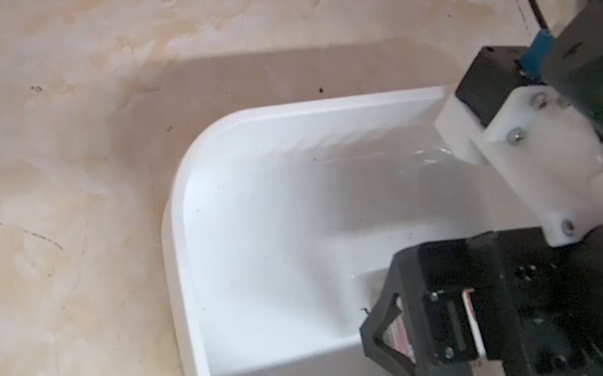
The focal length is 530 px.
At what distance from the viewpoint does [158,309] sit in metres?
0.27

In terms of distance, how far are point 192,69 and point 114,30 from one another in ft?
0.17

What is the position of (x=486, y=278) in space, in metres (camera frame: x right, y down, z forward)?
(0.069, 0.034, 0.244)

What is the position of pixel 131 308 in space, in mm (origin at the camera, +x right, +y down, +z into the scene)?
(-88, 59, 264)

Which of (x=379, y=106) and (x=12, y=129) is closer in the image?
(x=12, y=129)

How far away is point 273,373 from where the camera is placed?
0.29 meters

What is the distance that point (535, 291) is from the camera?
24.0 cm

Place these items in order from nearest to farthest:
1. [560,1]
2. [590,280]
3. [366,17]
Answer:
[590,280], [366,17], [560,1]

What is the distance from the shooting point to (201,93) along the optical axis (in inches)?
12.18

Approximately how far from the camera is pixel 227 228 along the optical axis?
0.30 metres

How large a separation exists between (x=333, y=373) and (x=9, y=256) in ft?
0.61

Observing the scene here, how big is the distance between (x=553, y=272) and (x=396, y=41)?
0.19 metres

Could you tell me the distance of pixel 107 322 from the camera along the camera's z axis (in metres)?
0.26

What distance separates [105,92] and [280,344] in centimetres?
16.3

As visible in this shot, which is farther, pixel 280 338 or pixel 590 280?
pixel 280 338

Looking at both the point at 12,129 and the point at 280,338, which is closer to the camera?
the point at 12,129

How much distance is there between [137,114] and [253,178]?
0.07 meters

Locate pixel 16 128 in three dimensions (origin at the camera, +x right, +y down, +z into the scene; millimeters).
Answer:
(-149, -30, 252)

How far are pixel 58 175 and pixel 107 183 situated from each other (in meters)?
0.03

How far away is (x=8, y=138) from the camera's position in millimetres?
248

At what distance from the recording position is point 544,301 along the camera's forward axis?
0.24 meters

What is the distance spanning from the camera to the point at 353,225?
13.21 inches

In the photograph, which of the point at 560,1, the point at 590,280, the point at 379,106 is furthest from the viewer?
the point at 560,1
